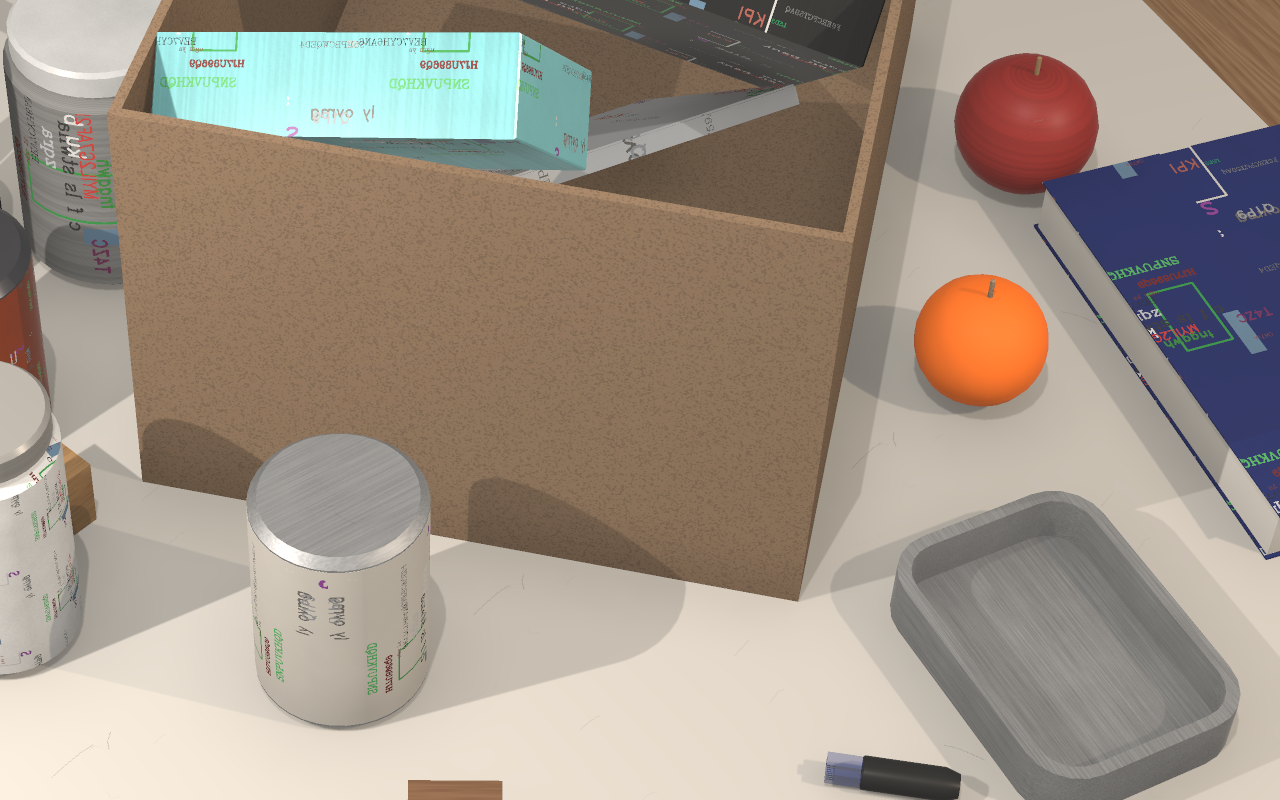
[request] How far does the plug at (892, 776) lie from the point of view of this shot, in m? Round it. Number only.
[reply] 1.2
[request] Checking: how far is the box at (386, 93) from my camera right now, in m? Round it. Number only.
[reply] 1.2
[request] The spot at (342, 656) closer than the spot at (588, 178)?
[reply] Yep.
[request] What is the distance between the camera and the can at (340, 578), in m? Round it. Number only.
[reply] 1.2
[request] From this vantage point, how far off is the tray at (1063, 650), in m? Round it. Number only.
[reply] 1.3
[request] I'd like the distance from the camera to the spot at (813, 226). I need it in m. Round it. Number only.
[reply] 1.5
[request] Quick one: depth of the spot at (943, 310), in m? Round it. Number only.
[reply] 1.4
